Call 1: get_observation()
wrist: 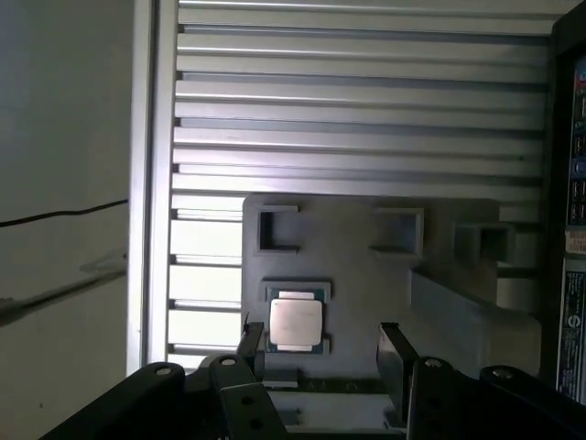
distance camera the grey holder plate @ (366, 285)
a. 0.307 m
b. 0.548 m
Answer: a
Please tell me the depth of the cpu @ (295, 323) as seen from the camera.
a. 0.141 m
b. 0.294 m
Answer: b
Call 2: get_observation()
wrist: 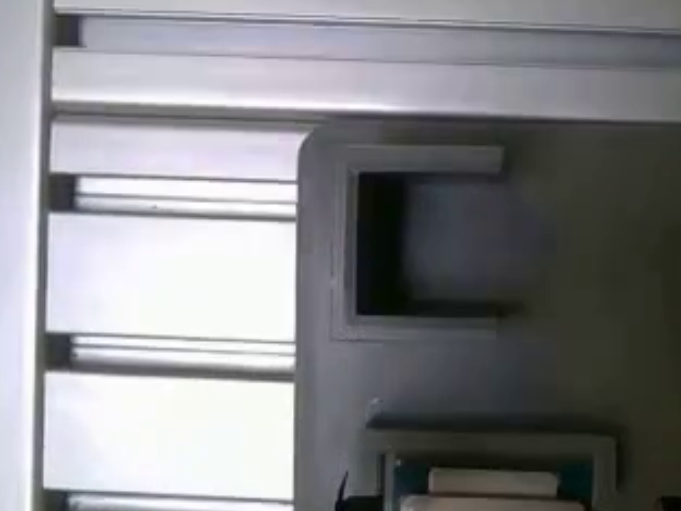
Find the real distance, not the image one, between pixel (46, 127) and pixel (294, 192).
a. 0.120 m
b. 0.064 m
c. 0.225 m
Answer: b
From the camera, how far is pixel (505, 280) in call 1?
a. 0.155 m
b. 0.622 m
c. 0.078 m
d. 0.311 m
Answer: d
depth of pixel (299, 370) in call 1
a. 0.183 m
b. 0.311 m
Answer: b
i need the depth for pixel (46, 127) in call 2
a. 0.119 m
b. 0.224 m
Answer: b
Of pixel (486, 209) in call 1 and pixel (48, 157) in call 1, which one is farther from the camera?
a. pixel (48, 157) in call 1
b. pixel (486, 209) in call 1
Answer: a
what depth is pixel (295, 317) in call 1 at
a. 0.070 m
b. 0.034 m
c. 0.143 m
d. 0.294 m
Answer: d
